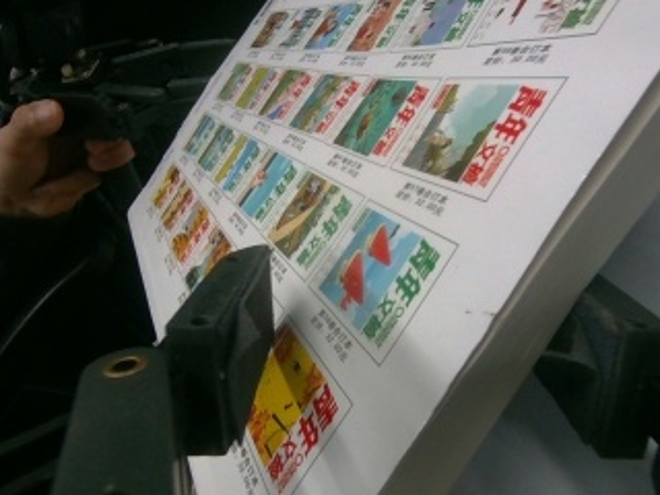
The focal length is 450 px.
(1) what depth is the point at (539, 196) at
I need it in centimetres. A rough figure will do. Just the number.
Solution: 7
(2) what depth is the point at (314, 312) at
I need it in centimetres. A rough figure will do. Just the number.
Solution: 10
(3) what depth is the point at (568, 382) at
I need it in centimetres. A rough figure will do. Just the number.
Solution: 7
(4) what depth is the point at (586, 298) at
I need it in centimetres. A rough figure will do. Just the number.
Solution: 7
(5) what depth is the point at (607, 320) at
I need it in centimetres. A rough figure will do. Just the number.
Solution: 7
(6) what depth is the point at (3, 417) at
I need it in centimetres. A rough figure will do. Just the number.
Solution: 41
